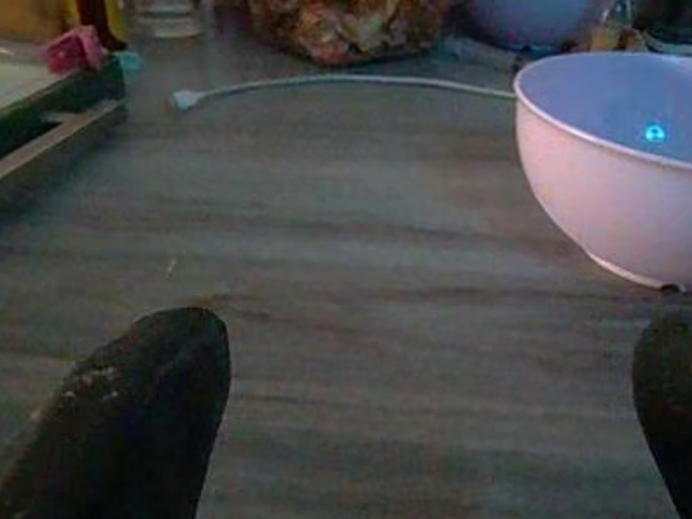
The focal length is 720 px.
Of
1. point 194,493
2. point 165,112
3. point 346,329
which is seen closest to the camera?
point 194,493

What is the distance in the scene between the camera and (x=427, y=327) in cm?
23.4

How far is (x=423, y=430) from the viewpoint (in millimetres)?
192

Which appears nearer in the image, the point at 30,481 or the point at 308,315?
the point at 30,481

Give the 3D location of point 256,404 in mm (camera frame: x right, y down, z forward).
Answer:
(-25, 41, 199)

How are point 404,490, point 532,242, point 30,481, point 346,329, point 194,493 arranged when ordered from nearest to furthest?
point 30,481 → point 194,493 → point 404,490 → point 346,329 → point 532,242

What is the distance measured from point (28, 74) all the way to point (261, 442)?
0.280 m

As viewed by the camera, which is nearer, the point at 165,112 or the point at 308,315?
the point at 308,315

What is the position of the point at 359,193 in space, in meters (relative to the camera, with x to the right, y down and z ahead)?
(0.006, -0.029, 0.320)

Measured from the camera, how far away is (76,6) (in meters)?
0.470

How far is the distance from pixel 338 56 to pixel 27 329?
0.325 meters

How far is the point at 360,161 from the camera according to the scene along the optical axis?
0.352 m

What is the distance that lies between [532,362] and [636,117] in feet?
0.450

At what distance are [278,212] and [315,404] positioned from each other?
120 mm

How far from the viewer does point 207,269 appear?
0.852 ft

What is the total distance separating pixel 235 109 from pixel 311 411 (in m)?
0.252

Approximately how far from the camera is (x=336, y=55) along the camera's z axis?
1.614ft

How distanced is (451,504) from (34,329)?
0.141 metres

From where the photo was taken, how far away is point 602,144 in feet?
0.699

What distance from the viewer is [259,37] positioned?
54.6 cm

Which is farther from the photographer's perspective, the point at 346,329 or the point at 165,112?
the point at 165,112

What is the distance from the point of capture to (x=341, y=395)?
0.203 metres

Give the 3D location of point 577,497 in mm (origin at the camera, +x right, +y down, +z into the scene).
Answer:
(59, 61, 174)
